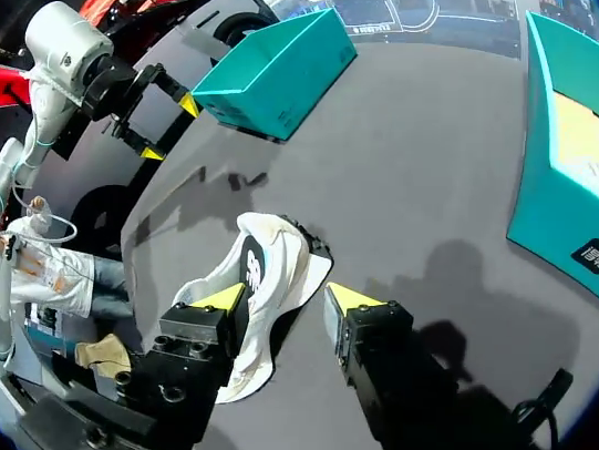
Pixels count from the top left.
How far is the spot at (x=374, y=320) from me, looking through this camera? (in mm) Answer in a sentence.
Seen from the camera, the spot at (x=374, y=320) lies at a depth of 82 mm.
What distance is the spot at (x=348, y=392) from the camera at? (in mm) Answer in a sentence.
Along the camera's viewing axis, the spot at (x=348, y=392) is 219 mm out.
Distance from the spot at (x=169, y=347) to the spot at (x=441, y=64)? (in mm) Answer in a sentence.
Measured point to point, the spot at (x=441, y=64) and the spot at (x=169, y=347) are 529 mm apart.
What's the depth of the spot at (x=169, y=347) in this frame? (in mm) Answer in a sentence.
Measured from the camera, the spot at (x=169, y=347) is 71 mm away.
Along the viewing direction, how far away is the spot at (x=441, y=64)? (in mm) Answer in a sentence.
The photo places the spot at (x=441, y=64) at a depth of 309 mm.
